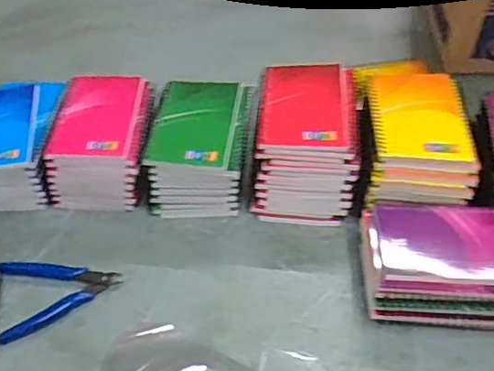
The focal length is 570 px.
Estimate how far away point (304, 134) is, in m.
0.558
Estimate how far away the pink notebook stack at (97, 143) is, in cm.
63.9
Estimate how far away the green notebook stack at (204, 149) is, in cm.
62.3
